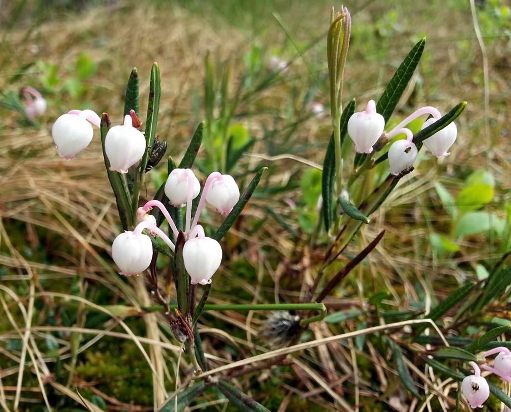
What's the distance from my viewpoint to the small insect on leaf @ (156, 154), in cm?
about 9.8 cm
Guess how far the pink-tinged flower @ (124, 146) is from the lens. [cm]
about 8.7 cm
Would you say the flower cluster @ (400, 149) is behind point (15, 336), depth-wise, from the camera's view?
no
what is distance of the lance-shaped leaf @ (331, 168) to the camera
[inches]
about 4.4 in
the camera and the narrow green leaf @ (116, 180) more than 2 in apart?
yes
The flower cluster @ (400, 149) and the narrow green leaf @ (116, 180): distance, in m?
about 0.040 m
